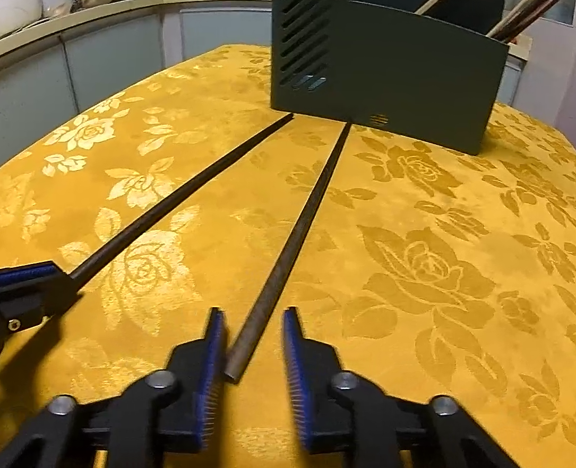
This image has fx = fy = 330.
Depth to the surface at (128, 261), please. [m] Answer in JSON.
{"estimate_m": 0.148}
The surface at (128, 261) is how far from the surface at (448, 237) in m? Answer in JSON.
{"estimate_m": 0.179}
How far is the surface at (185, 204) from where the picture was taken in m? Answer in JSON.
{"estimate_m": 0.183}
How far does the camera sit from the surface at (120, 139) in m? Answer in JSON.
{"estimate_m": 0.242}
